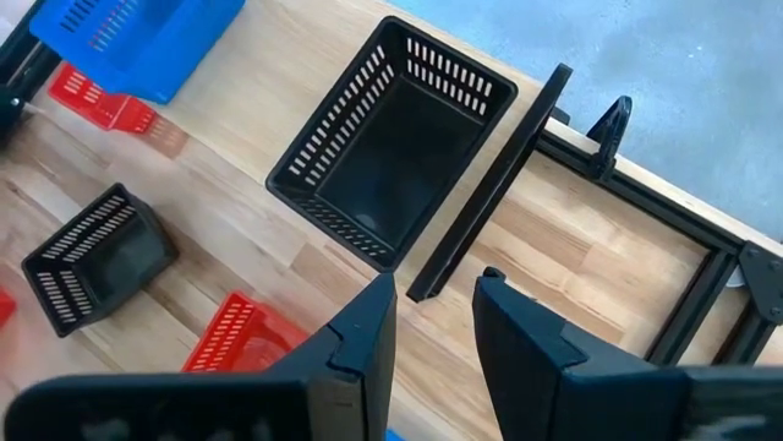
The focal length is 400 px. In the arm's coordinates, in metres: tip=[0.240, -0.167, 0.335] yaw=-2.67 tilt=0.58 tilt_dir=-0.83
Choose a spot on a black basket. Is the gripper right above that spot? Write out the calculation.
Black basket: at (368, 170)
Spot straight below the gripper: (459, 299)
Offset right in the picture ≈ -0.068 m
Offset up in the picture ≈ 0.101 m
Picture right, in the arm's axes = (cos(yaw), sin(yaw)) = (cos(-2.67), sin(-2.67)) = (-0.891, -0.454)
Picture up, in the arm's axes = (-sin(yaw), cos(yaw)) = (0.454, -0.891)
Move = offset right × picture right + offset up × picture up = -0.068 × (-0.891, -0.454) + 0.101 × (0.454, -0.891) = (0.106, -0.059) m
Goal = tip + move = (0.240, -0.167) + (0.106, -0.059) = (0.346, -0.226) m
Distance to move = √(0.106² + (-0.059)²) = 0.121 m
Lined up (within 0.02 m)? 0.121 ≥ 0.02, so no
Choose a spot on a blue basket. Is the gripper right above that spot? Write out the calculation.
Blue basket: at (131, 47)
Spot straight below the gripper: (459, 299)
Offset right in the picture ≈ -0.302 m
Offset up in the picture ≈ 0.233 m
Picture right, in the arm's axes = (cos(yaw), sin(yaw)) = (cos(-2.67), sin(-2.67)) = (-0.891, -0.454)
Picture up, in the arm's axes = (-sin(yaw), cos(yaw)) = (0.454, -0.891)
Move = offset right × picture right + offset up × picture up = -0.302 × (-0.891, -0.454) + 0.233 × (0.454, -0.891) = (0.375, -0.070) m
Goal = tip + move = (0.240, -0.167) + (0.375, -0.070) = (0.615, -0.237) m
Distance to move = √(0.375² + (-0.070)²) = 0.381 m
Lined up (within 0.02 m)? 0.381 ≥ 0.02, so no
